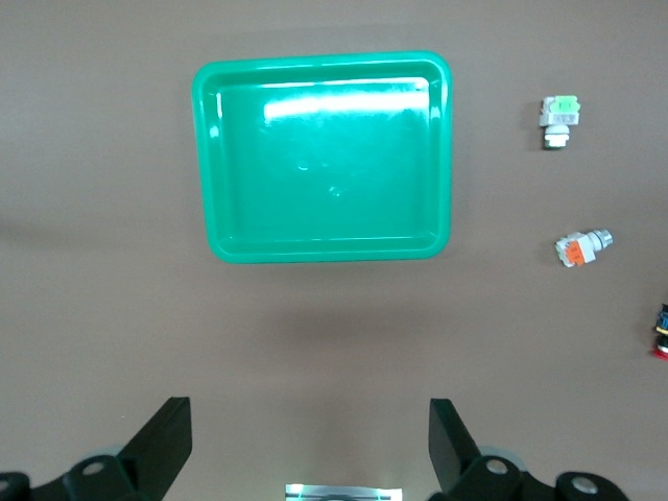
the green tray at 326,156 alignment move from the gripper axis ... Left: 0.6 cm / up: 16.3 cm.
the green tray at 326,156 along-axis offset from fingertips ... 40.7 cm.
